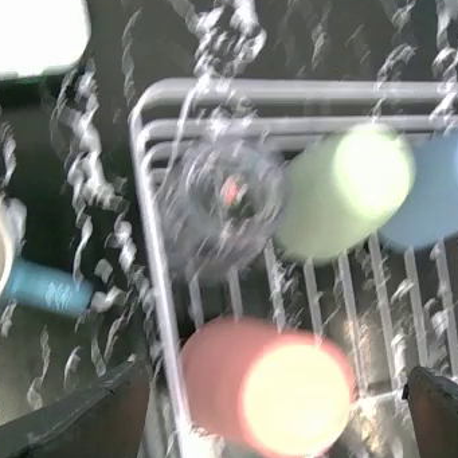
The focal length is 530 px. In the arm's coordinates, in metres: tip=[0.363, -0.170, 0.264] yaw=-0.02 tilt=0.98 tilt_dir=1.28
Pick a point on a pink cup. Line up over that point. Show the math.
Pink cup: pixel (271, 390)
Where the gripper would land: (155, 352)
Gap right in the image ≈ 0.034 m
Gap up in the image ≈ -0.014 m
Image right, in the arm's axes = (cos(yaw), sin(yaw)) = (cos(-0.02), sin(-0.02)) = (1.000, -0.020)
Image up, in the arm's axes = (-sin(yaw), cos(yaw)) = (0.020, 1.000)
Move = gap right * image right + gap up * image up = 0.034 * (1.000, -0.020) + (-0.014) * (0.020, 1.000) = (0.034, -0.015) m
New position = tip + move = (0.363, -0.170) + (0.034, -0.015) = (0.397, -0.185) m
Distance to move = sqrt(0.034^2 + (-0.015)^2) = 0.037 m
Lined up to begin with (within 0.02 m)? 0.037 >= 0.02, so no
